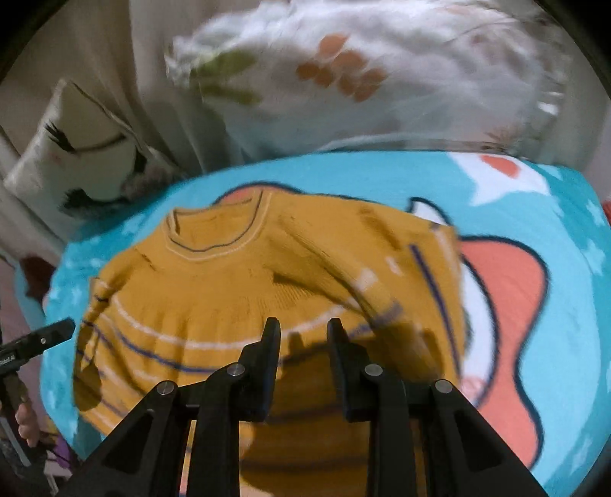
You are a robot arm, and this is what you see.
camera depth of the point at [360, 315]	15.4 cm.
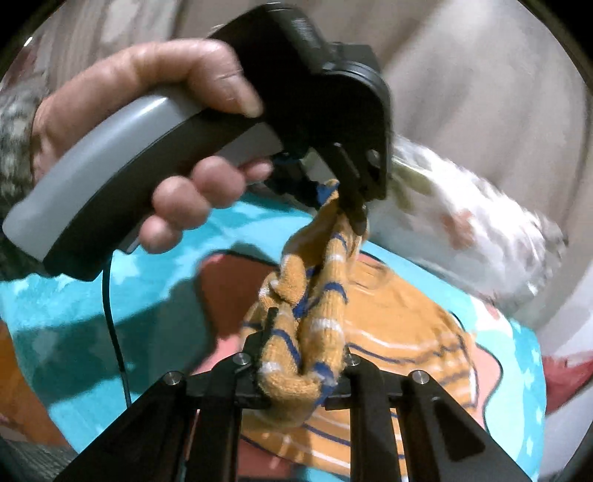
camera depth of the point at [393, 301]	28.3 cm.
